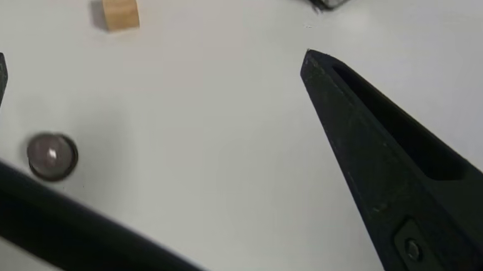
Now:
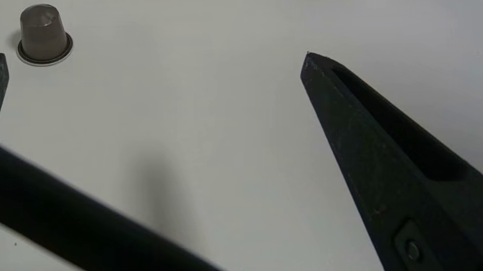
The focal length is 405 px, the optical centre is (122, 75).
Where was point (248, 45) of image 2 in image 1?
[241, 131]
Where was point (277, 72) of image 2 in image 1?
[268, 165]
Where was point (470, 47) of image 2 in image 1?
[454, 106]
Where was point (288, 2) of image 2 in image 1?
[280, 61]
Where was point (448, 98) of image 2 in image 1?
hidden
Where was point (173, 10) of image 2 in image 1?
[166, 90]
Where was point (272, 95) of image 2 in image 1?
[264, 195]
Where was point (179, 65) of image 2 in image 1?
[178, 167]
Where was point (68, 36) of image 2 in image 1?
[71, 143]
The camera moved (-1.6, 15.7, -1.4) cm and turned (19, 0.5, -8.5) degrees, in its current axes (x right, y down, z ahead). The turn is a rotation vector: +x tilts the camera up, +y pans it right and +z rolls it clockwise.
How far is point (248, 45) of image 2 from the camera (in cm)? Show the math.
Same point in image 1: (241, 131)
Lens distortion: small
With the camera's turn undone = (241, 131) rotated by (-19, -0.5, 8.5) degrees = (230, 299)
Shift in y = 299 − 45 = 254 px
Pixels from centre = 299 − 75 = 224 px
Depth = (focal length × move down − pixels from centre × move ahead) ÷ shift = (405 × 15.7 − 224 × (-1.4)) ÷ 254 = (6358.5 − (-313.6)) ÷ 254 = 6672.1 ÷ 254 = 26.3 cm
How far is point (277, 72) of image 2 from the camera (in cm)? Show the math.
Same point in image 1: (268, 165)
Lens distortion: small
With the camera's turn undone = (268, 165) rotated by (-19, -0.5, 8.5) degrees = (258, 348)
Shift in y = 348 − 72 = 276 px
Pixels from centre = 348 − 75 = 273 px
Depth = (focal length × move down − pixels from centre × move ahead) ÷ shift = (405 × 15.7 − 273 × (-1.4)) ÷ 276 = (6358.5 − (-382.2)) ÷ 276 = 6740.7 ÷ 276 = 24.4 cm
